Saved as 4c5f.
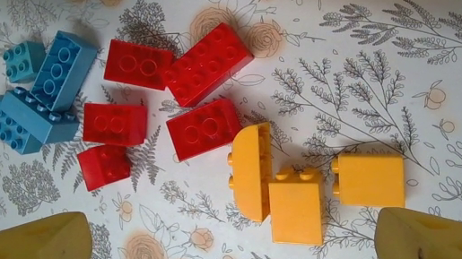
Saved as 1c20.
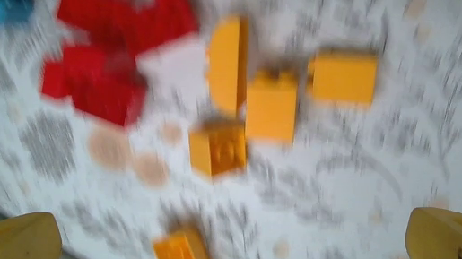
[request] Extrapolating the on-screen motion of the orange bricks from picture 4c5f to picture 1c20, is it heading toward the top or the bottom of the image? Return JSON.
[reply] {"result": "the top"}
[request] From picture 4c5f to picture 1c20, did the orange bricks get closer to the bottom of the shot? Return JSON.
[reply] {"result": "no"}
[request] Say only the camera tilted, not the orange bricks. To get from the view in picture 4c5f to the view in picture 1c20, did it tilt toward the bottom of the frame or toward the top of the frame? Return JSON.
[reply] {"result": "toward the bottom of the frame"}
